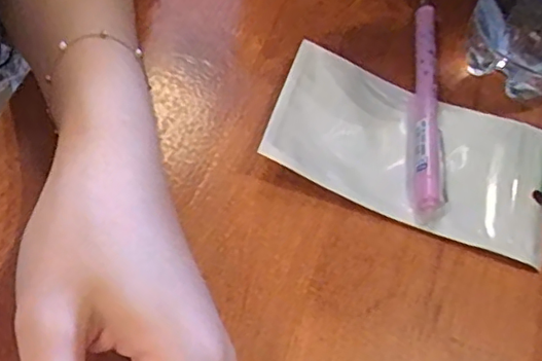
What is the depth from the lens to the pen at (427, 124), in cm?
28.6
